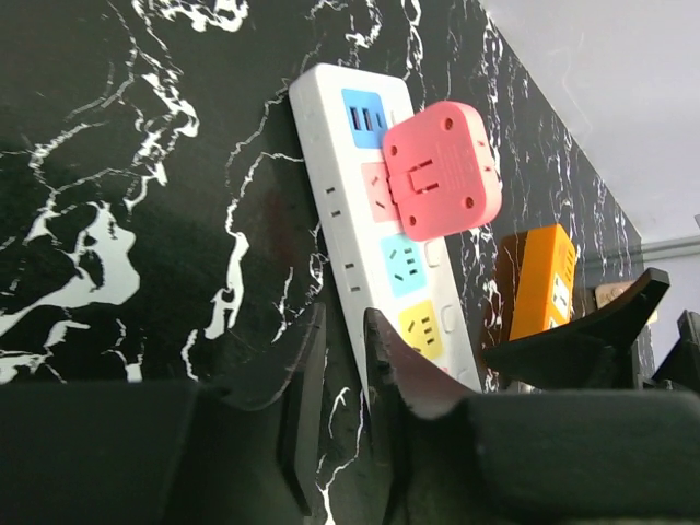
the orange power strip depth (from camera):
381 millimeters.
range to the pink block-shaped plug:
216 millimeters.
the orange power strip L-R distance from jaws:
Right by 173 millimeters.
